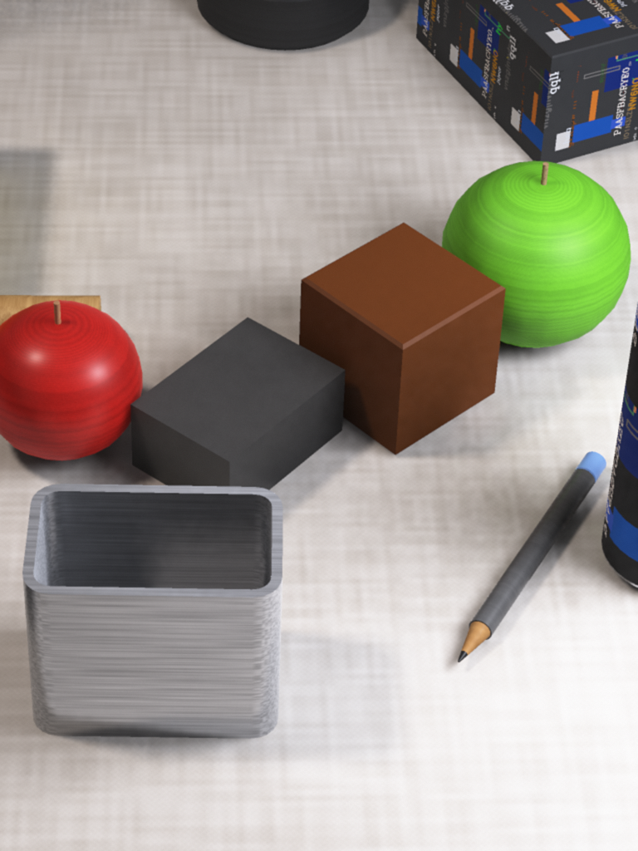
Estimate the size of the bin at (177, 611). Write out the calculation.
Physical size ≈ 8.9 cm
Opposite edges: (25, 609), (281, 613)
Apparent size = sqrt((281 - 25)^2 + (613 - 609)^2) = 256 px
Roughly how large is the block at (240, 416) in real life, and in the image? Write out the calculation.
Physical size ≈ 8.4 cm
Opposite edges: (156, 479), (321, 356)
Apparent size = sqrt((321 - 156)^2 + (479 - 356)^2) = 206 px
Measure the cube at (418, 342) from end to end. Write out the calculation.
Physical size ≈ 8.2 cm
Opposite edges: (360, 246), (461, 413)
Apparent size = sqrt((461 - 360)^2 + (413 - 246)^2) = 195 px
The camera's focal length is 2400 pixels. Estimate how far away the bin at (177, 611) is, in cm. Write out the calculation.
Depth = focal length * physical size / apparent size = 2400 * 8.9 / 256 = 83.4 cm
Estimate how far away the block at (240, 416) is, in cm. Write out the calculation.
Depth = focal length * physical size / apparent size = 2400 * 8.4 / 206 = 97.9 cm
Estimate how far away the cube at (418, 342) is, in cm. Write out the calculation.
Depth = focal length * physical size / apparent size = 2400 * 8.2 / 195 = 100.9 cm
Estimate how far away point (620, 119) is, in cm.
115.4
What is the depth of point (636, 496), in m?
0.910
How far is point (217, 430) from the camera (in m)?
0.953
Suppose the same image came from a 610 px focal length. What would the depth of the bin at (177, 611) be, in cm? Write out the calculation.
Depth = focal length * physical size / apparent size = 610 * 8.9 / 256 = 21.2 cm
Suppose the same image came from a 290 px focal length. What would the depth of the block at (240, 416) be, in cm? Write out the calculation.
Depth = focal length * physical size / apparent size = 290 * 8.4 / 206 = 11.8 cm
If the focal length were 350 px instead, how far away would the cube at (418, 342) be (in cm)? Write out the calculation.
Depth = focal length * physical size / apparent size = 350 * 8.2 / 195 = 14.7 cm
